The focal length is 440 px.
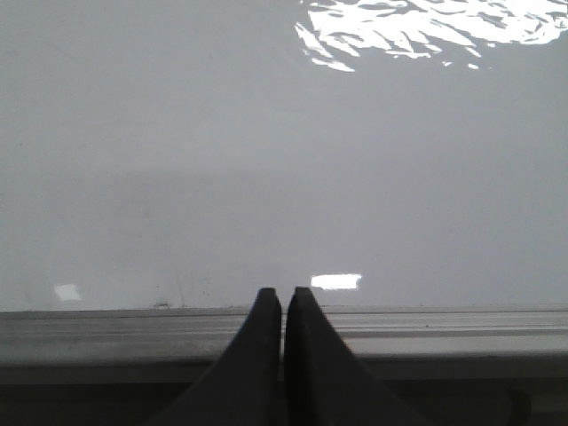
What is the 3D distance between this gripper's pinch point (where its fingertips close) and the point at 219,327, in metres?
0.06

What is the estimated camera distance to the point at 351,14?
0.604 ft

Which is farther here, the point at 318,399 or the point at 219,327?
the point at 219,327

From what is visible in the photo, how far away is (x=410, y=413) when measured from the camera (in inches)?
2.52

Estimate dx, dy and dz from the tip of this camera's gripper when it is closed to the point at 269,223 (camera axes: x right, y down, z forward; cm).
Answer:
(-0.6, -2.2, 6.0)

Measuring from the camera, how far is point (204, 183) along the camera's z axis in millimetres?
178

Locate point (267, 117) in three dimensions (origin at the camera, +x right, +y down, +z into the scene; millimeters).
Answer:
(-7, -32, 179)

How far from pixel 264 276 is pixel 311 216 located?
3.0cm

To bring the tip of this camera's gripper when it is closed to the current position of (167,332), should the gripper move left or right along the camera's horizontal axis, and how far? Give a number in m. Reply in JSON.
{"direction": "left", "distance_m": 0.045}

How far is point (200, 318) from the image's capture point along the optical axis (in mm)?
172

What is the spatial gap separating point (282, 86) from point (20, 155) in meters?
0.11

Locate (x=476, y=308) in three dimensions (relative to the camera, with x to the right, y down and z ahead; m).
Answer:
(0.074, 0.044, 0.171)

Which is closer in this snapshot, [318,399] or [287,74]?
[318,399]

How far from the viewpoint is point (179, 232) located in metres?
0.18

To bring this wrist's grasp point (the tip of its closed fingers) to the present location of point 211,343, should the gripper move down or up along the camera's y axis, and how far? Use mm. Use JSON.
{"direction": "down", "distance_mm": 24}

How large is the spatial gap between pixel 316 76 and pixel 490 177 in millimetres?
81

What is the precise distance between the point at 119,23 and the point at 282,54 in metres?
0.07

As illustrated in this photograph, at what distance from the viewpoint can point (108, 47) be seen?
18.2cm

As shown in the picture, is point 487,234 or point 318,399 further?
point 487,234

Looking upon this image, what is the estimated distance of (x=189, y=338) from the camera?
0.17m

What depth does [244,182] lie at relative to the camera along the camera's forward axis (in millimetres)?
177

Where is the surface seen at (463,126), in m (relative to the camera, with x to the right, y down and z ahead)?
(0.073, -0.028, 0.179)

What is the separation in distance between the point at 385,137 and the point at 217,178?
0.07m

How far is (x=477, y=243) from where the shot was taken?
0.17 metres
